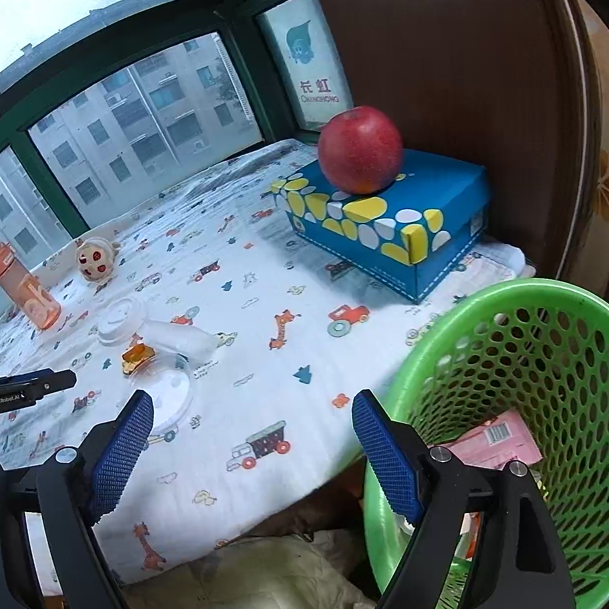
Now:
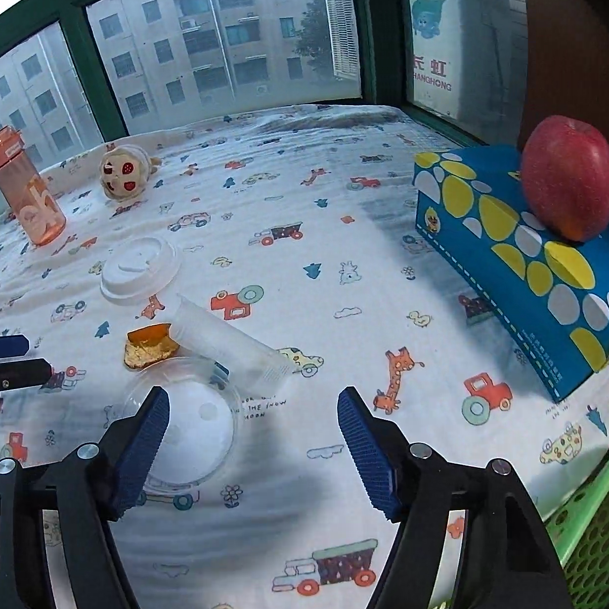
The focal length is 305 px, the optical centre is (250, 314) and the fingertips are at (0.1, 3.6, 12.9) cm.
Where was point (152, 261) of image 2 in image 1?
[128, 312]
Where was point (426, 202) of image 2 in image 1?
[289, 215]
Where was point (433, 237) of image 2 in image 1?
[305, 235]
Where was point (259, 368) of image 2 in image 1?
[202, 348]
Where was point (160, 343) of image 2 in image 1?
[143, 353]
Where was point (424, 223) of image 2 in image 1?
[296, 228]
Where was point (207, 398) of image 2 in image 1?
[174, 375]
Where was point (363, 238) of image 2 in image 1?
[259, 254]
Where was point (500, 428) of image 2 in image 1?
[360, 333]
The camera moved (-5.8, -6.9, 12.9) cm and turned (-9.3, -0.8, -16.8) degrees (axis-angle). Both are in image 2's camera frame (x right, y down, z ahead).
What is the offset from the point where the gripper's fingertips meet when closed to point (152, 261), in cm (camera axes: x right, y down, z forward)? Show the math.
In image 1: (128, 312)
Lens distortion: small
Without the rotation = (128, 312) rotated by (9.3, 0.8, 16.8) degrees = (143, 227)
Shift in y = 227 − 261 = -34 px
Pixels from centre = 227 − 314 = -87 px
Depth = (focal length × move down − pixels from centre × move ahead) / shift = (305 × (-6.9) − (-87) × 12.9) / (-34) = (-2104.5 − (-1122.3)) / (-34) = -982.2 / (-34) = 28.9 cm
Right of the camera ≈ -9.7 cm
Down from the camera ≈ -5.2 cm
Offset = (right, down, depth) − fingertips = (-9.7, -5.2, 28.9) − (0.1, 3.6, 12.9) = (-9.8, -8.8, 16.0) cm
Between the fingers? no
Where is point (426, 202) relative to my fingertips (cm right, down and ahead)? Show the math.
In image 1: (289, 215)
Lens distortion: too large to triangulate
Depth ≈ 23.3 cm
Right of the camera ≈ 16.3 cm
Down from the camera ≈ -10.3 cm
Offset = (right, down, depth) − fingertips = (16.3, -10.3, 23.3) − (0.1, 3.6, 12.9) = (16.2, -13.9, 10.4) cm
Between the fingers? no
